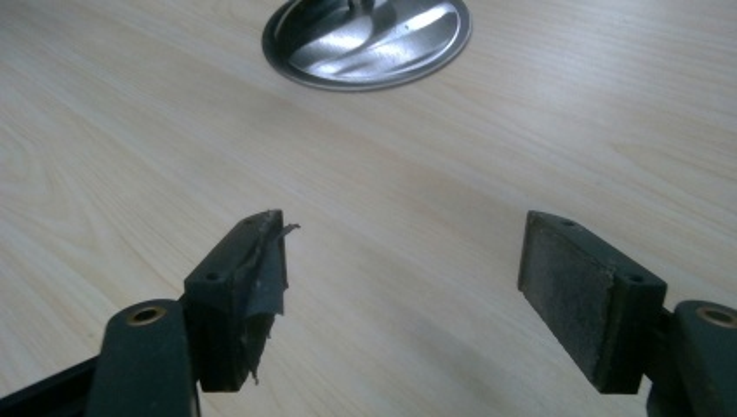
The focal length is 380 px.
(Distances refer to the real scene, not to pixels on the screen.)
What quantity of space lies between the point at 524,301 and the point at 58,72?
0.34 meters

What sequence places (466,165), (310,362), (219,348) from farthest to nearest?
(466,165) → (310,362) → (219,348)

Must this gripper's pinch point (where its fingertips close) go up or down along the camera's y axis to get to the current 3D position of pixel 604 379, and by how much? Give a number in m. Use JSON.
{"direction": "down", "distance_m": 0.026}

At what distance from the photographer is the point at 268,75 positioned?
249 mm

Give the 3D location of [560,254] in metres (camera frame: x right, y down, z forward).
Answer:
(0.042, 0.010, 0.082)

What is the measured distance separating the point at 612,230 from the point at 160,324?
0.18 meters

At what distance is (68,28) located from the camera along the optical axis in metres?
0.31

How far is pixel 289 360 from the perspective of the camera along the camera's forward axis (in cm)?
14.6

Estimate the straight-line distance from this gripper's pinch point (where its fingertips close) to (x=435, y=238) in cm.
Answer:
6.2

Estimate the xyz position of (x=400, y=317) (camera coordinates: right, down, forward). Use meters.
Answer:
(0.013, 0.044, 0.152)

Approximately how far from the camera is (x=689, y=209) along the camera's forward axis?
16.8 centimetres

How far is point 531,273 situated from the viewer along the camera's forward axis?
9.5 cm

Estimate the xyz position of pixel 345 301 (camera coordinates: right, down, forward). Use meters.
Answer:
(-0.009, 0.039, 0.157)

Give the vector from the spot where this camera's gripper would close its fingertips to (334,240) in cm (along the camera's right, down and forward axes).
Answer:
(-2.4, 0.8, 6.2)

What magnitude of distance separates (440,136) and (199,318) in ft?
0.55

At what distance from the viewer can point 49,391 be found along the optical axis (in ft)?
0.18

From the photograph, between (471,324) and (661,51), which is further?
(661,51)

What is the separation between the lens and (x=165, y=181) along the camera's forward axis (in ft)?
0.67

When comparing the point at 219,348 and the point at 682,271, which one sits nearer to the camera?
the point at 219,348

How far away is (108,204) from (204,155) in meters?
0.06

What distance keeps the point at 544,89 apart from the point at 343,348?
0.599 feet

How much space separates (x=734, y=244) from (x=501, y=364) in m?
0.11

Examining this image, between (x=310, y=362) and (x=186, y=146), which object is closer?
(x=310, y=362)

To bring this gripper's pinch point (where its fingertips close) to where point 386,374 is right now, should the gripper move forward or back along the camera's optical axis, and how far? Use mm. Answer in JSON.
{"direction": "forward", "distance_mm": 28}

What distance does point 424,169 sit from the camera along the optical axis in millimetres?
193

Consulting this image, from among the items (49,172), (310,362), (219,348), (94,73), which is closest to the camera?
(219,348)

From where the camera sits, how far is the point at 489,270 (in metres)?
0.16
